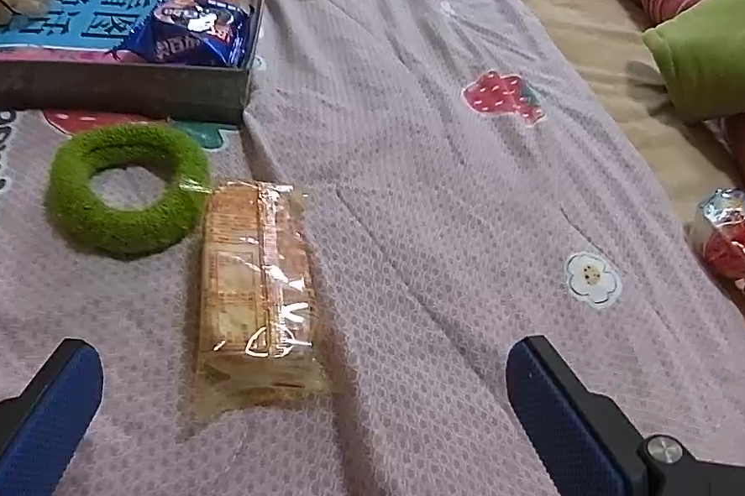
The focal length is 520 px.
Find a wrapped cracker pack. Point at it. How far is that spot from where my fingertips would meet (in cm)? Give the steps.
Where the fingertips would meet: pixel (311, 339), depth ≈ 12.9 cm
Wrapped cracker pack: pixel (259, 290), depth ≈ 17.8 cm
Ahead = object depth - fingertip depth = 17.8 - 12.9 = 4.9 cm
Right of the fingertips ≈ -1.8 cm
Down from the fingertips ≈ -0.4 cm
Distance = √(ahead² + right² + down²) = √(4.9² + (-1.8)² + (-0.4)²) = 5.2 cm
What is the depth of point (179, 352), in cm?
18.0
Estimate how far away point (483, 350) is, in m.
0.20
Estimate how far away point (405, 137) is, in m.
0.29
